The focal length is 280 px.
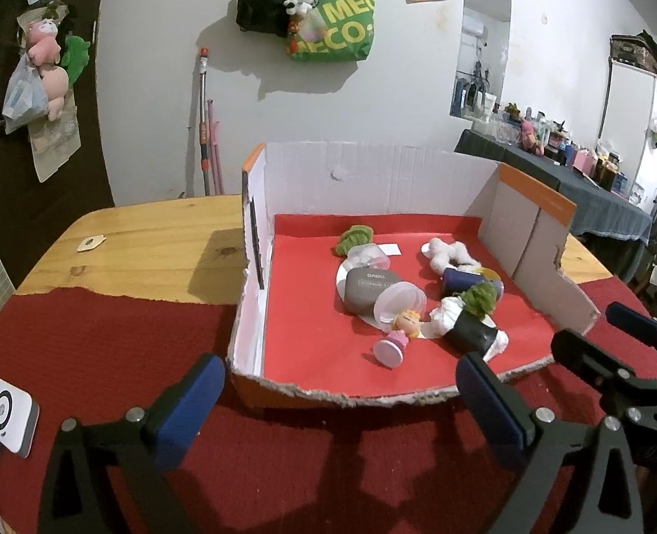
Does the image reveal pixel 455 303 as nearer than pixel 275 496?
No

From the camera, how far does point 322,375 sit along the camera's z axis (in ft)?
0.57

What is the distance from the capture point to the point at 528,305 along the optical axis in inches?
8.97

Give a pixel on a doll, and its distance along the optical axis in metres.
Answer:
[396,337], 0.183 metres

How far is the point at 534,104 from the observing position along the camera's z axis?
3.399 feet

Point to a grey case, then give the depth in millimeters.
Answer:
[367, 287], 221 millimeters

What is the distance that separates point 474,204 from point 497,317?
0.513 feet

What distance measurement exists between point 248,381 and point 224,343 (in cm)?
8.3

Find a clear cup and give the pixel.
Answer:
[399, 303]

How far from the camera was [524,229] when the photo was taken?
0.826ft

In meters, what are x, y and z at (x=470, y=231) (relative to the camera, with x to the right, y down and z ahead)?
(0.183, -0.047, 0.329)

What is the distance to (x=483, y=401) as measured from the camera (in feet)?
0.25

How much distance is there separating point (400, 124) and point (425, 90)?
0.707 ft

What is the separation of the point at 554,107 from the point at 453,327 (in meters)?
1.77

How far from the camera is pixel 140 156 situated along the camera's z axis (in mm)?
1098

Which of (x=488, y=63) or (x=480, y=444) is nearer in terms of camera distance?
(x=480, y=444)

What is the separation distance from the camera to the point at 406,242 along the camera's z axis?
0.31 m

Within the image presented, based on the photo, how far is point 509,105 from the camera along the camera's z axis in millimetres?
1048

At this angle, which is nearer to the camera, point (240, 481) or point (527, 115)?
point (240, 481)

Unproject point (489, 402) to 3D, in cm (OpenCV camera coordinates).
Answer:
(5.3, 4.4, 7.4)
